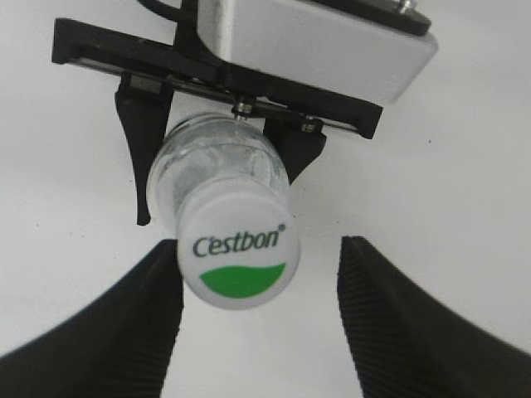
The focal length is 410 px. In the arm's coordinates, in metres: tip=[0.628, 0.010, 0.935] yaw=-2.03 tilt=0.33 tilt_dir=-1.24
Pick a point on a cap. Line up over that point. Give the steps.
Cap: pixel (239, 258)
Going straight down, the gripper lands at: (263, 268)
Error right in the picture ~ -0.011 m
Error up in the picture ~ 0.011 m
Picture right, in the arm's axes = (cos(yaw), sin(yaw)) = (cos(-2.03), sin(-2.03)) = (-0.443, -0.896)
Picture up, in the arm's axes = (-sin(yaw), cos(yaw)) = (0.896, -0.443)
Move = error right * picture right + error up * picture up = -0.011 * (-0.443, -0.896) + 0.011 * (0.896, -0.443) = (0.015, 0.005) m
Goal = tip + move = (0.628, 0.010) + (0.015, 0.005) = (0.643, 0.015) m
Length of the move = sqrt(0.015**2 + 0.005**2) = 0.016 m
Already lined up (within 0.02 m)? 0.016 < 0.02, so yes
